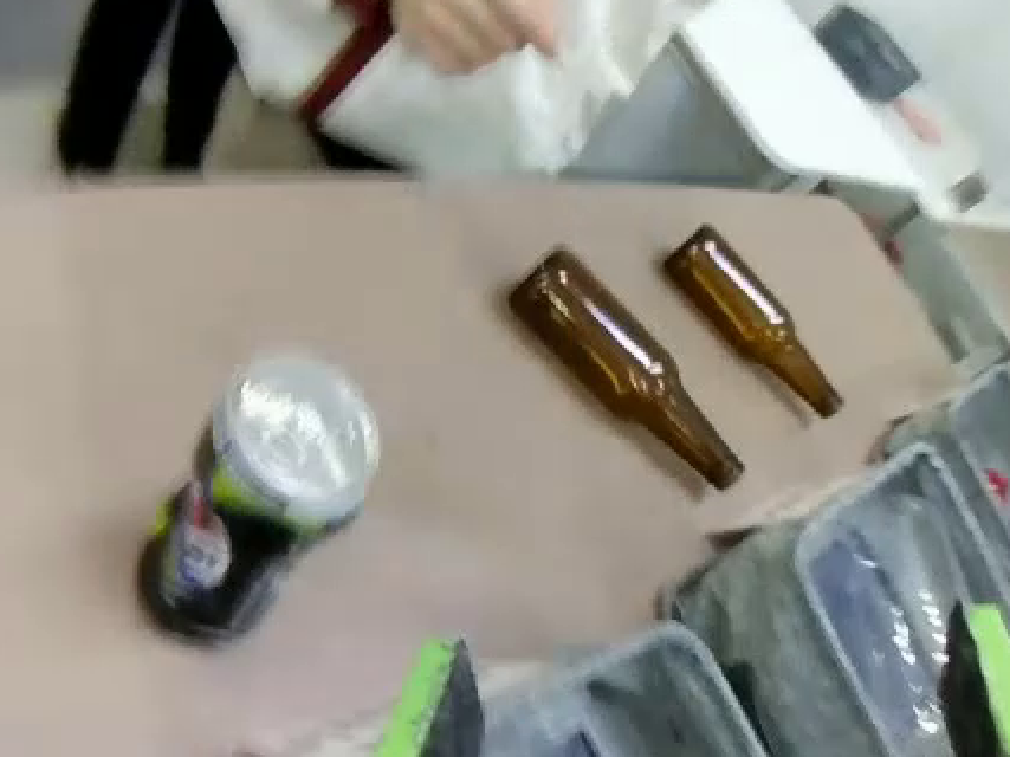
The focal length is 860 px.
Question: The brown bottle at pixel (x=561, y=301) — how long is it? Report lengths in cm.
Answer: The overall length of the brown bottle at pixel (x=561, y=301) works out to 19.2 centimeters.

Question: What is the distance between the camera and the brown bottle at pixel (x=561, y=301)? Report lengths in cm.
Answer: From the lens, the brown bottle at pixel (x=561, y=301) is about 53.7 centimeters away.

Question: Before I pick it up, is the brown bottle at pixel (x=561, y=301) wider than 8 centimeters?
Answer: No

